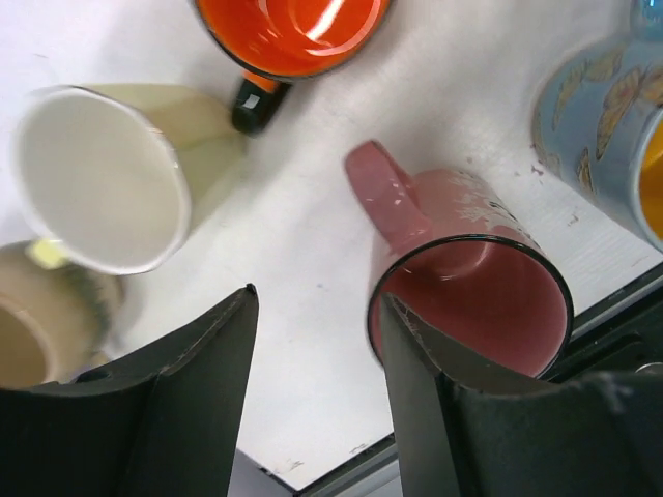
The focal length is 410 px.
**What about the pink mug seen at 454,256, within 0.07 m of the jaw tips?**
No.

**what's the forward distance to the patterned mug seen at 597,128 from the fingertips along the tool axis
Give it in m.**
About 0.07 m.

**How far should the end effector advance along its axis to be level with the yellow handle seen at 45,253, in m?**
About 0.05 m.

**L/R offset to the patterned mug seen at 597,128 from the tips, in m?**
Right: 0.12 m.

**What's the sideways correction so the jaws line up with the yellow handle seen at 45,253, in m?**
Left: 0.14 m.

